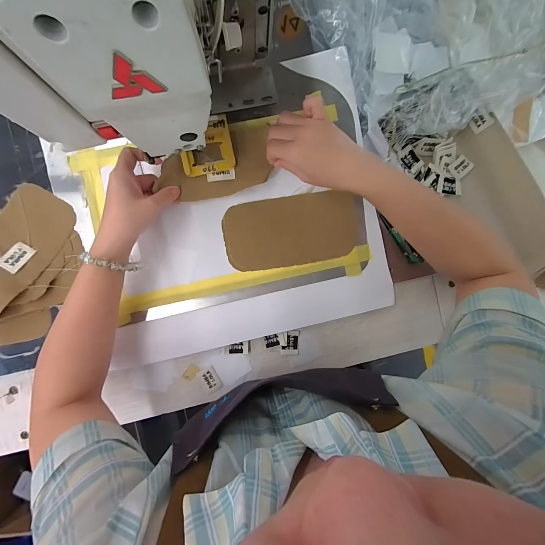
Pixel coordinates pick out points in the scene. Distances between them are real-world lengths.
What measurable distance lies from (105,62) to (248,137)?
0.742ft

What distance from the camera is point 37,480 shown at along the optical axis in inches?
9.39

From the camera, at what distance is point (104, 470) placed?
9.08 inches

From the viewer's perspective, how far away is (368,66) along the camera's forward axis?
39.0 centimetres

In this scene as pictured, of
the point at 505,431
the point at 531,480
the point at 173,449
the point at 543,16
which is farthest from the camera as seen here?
the point at 543,16

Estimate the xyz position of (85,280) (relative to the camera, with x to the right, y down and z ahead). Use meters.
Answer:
(-0.206, 0.008, 0.287)

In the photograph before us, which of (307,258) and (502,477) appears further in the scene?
(307,258)

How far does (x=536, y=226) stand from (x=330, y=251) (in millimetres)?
307

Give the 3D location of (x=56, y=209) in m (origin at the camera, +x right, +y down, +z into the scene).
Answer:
(-0.304, -0.088, 0.367)

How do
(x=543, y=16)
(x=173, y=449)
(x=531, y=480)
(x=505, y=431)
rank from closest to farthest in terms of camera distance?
(x=531, y=480)
(x=505, y=431)
(x=173, y=449)
(x=543, y=16)

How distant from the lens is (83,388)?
0.984 ft

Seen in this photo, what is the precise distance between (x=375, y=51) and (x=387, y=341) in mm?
444

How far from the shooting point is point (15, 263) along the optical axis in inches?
13.71

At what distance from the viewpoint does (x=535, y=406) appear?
192mm

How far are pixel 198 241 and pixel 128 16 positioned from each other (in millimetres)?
254

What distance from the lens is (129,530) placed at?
0.612 ft

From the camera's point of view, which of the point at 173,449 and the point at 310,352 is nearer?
the point at 173,449

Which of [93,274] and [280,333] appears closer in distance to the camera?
[93,274]

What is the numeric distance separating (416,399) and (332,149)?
27.2 cm

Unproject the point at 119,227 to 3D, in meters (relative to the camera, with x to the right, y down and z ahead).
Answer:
(-0.177, -0.052, 0.301)

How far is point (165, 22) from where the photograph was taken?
149mm

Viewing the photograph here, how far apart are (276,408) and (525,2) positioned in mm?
652

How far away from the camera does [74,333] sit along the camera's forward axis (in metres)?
0.289
